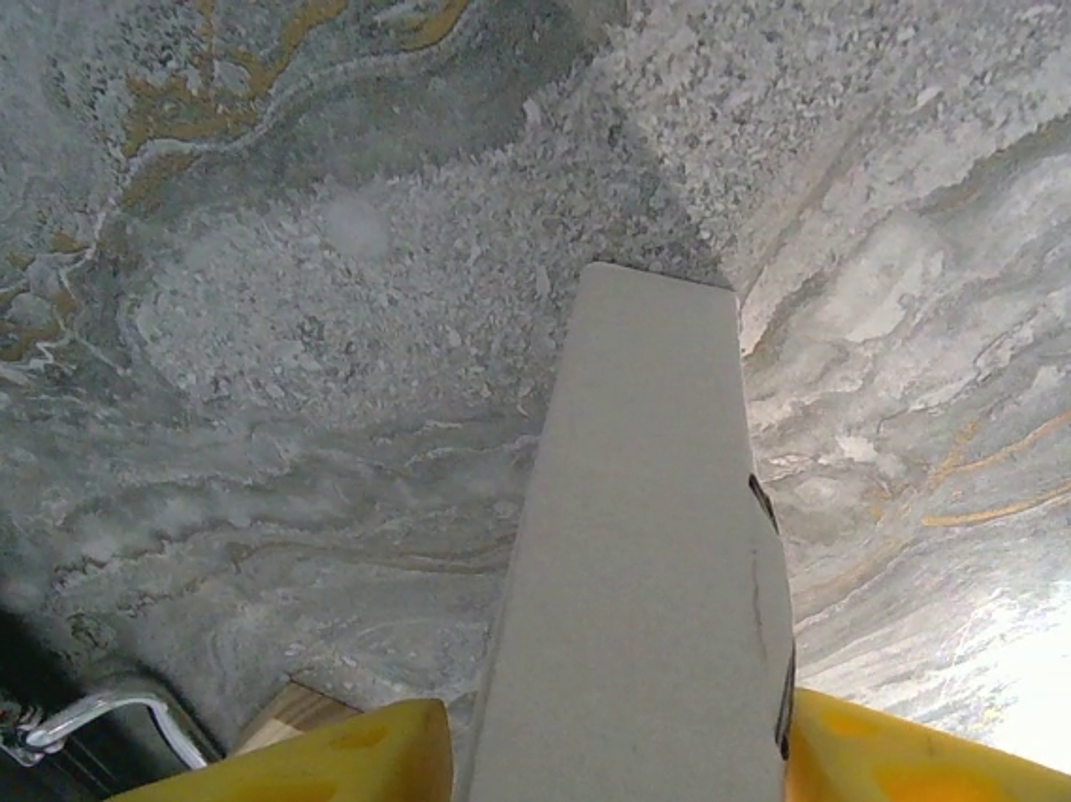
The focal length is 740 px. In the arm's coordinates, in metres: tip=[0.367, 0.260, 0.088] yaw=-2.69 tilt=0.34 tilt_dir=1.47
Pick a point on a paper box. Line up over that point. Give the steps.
Paper box: pixel (642, 624)
Spot straight below the gripper: (666, 388)
Gap right in the picture ≈ 0.004 m
Gap up in the picture ≈ 0.022 m (measured in the arm's xy plane; from this camera angle, the point appears below the landing spot)
Picture right, in the arm's axes = (cos(yaw), sin(yaw)) = (cos(-2.69), sin(-2.69)) = (-0.900, -0.436)
Picture up, in the arm's axes = (-sin(yaw), cos(yaw)) = (0.436, -0.900)
Move = gap right × picture right + gap up × picture up = 0.004 × (-0.900, -0.436) + 0.022 × (0.436, -0.900) = (0.006, -0.022) m
Target = tip + move = (0.367, 0.260) + (0.006, -0.022) = (0.373, 0.238) m
Distance to move = √(0.006² + (-0.022)²) = 0.023 m
Lined up before moving (within 0.02 m)? 0.023 ≥ 0.02, so no
